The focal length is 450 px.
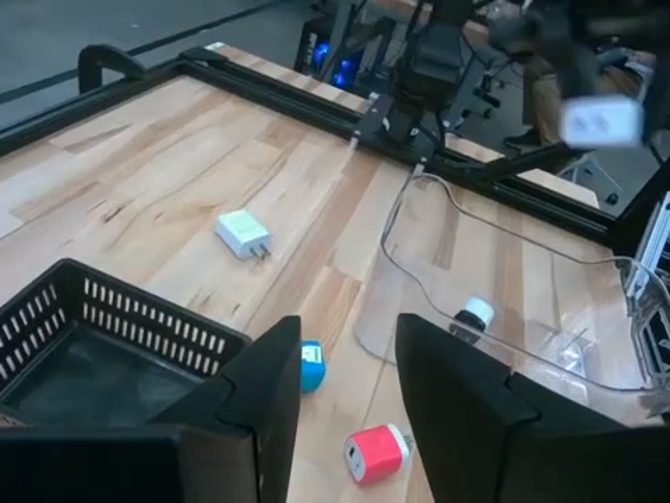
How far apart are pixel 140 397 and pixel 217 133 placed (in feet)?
1.370

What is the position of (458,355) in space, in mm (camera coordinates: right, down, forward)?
(22, 19, 82)

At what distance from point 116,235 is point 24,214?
89mm

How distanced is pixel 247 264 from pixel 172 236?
8.3 cm

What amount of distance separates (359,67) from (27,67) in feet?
6.078

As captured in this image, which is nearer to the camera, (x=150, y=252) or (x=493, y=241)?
(x=150, y=252)

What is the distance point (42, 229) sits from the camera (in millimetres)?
412

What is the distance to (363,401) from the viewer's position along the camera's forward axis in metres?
0.376

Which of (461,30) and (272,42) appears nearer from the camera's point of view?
(461,30)

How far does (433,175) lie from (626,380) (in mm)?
379

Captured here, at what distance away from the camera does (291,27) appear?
409.5 centimetres

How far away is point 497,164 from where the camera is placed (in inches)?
27.55

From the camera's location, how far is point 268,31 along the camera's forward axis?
12.648ft

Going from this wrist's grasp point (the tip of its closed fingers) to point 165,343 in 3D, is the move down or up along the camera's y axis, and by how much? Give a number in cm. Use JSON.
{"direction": "down", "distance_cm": 5.0}

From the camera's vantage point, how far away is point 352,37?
8.002ft

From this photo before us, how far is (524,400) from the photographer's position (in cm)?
6.5

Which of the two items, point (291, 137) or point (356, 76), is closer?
point (291, 137)

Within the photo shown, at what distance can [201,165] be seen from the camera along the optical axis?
1.850 ft

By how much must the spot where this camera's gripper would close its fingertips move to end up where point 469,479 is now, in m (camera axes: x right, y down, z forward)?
(0.016, 0.015, -0.040)

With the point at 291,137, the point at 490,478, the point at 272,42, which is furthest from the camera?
the point at 272,42

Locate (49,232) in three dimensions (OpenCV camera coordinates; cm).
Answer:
(-27.0, -1.8, 41.1)

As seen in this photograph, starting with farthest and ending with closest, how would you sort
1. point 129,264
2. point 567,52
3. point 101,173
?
point 101,173
point 129,264
point 567,52

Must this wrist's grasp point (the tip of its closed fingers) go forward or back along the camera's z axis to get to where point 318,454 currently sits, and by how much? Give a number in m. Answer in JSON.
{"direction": "forward", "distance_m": 0.220}

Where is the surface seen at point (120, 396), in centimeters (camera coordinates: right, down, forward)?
(-15.5, 10.4, 31.6)

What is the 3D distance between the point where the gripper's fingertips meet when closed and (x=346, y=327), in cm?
32.7

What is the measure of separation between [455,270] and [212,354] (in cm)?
32.7

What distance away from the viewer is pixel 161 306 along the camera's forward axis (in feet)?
1.063
